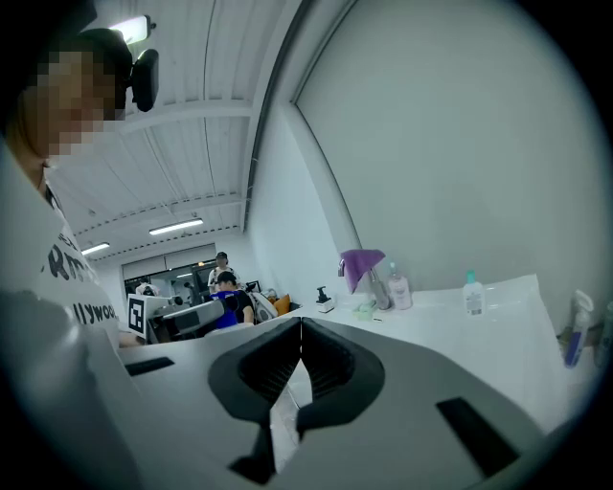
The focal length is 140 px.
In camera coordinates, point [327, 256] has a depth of 0.90 m.
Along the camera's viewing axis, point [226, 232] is 3.92 m out.
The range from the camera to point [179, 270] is 3.34 m.
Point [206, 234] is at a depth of 3.69 m.
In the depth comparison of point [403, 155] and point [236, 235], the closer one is point [403, 155].
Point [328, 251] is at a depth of 0.88 m.
